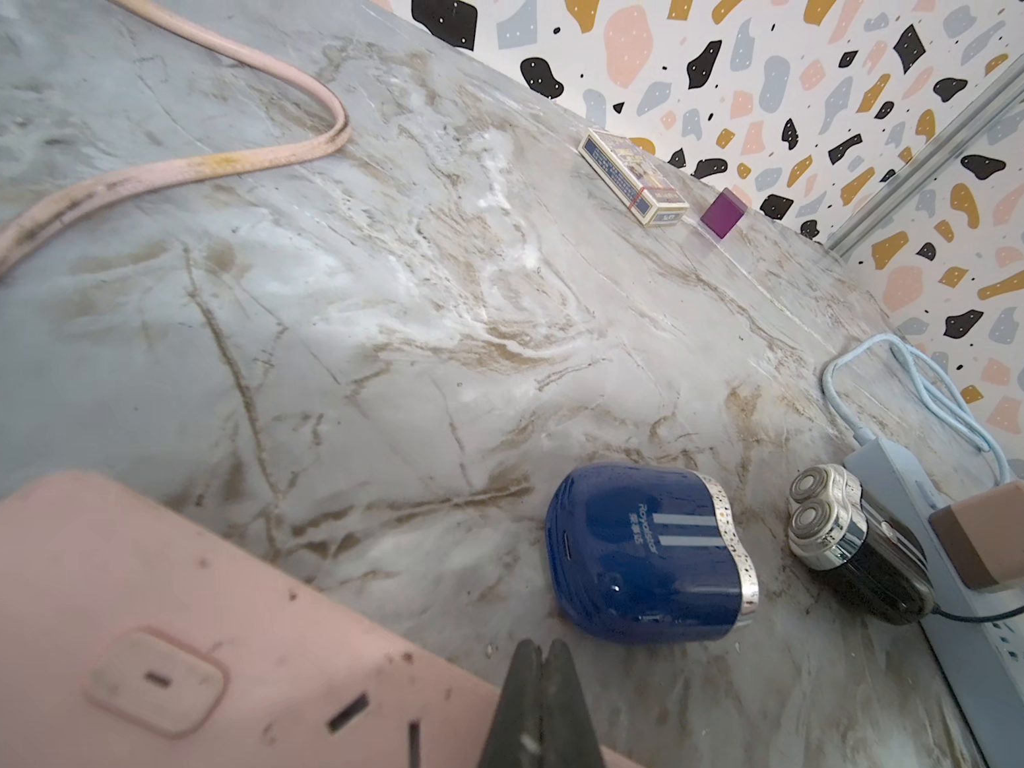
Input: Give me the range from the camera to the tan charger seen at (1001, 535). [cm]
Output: 22.2 cm.
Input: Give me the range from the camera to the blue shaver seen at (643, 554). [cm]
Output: 13.1 cm.
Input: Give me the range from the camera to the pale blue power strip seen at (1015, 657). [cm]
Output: 21.8 cm.
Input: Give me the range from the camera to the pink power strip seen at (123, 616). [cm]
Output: 7.0 cm.
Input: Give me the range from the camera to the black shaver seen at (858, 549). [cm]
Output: 19.8 cm.
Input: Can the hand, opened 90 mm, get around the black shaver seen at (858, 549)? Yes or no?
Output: Yes.
